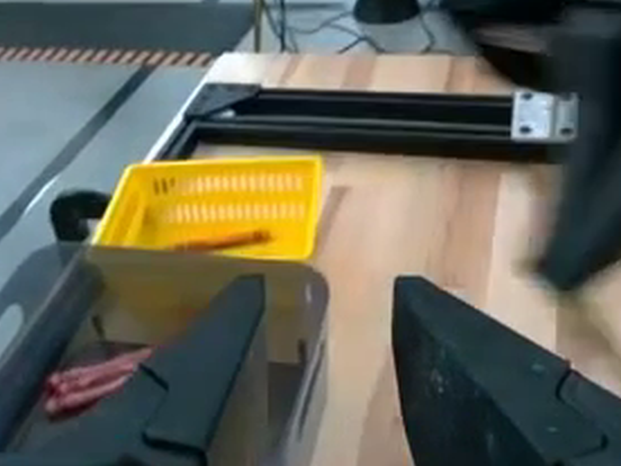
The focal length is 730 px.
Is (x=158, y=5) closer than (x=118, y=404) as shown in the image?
No

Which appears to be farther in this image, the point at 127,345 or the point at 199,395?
the point at 127,345

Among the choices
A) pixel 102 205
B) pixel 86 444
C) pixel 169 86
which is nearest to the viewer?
pixel 86 444

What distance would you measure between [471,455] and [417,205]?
1.646 ft

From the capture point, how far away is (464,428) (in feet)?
0.266

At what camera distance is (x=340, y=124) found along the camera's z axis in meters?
0.645

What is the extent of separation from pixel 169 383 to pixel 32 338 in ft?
1.362

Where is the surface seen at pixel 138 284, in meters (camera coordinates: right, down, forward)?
(-0.114, 0.034, 0.480)

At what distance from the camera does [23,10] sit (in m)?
3.281

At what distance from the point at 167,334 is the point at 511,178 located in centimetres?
29.4

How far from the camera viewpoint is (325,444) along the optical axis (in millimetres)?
422

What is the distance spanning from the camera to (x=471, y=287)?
0.504 meters

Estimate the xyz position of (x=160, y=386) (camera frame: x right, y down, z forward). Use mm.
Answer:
(-14, 15, 70)

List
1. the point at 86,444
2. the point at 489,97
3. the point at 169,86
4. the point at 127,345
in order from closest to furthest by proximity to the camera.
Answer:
the point at 86,444 < the point at 127,345 < the point at 489,97 < the point at 169,86

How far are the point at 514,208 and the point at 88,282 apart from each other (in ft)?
1.035

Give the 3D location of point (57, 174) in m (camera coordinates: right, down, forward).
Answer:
(-0.777, -0.179, 2.180)

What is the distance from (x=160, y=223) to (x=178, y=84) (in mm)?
2053

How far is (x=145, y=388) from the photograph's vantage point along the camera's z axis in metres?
0.070

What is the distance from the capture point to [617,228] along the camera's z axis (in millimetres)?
210

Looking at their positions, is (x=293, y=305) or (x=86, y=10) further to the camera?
(x=86, y=10)

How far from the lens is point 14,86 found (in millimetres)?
2669

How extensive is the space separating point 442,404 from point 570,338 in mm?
404

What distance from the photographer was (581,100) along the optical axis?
218 millimetres
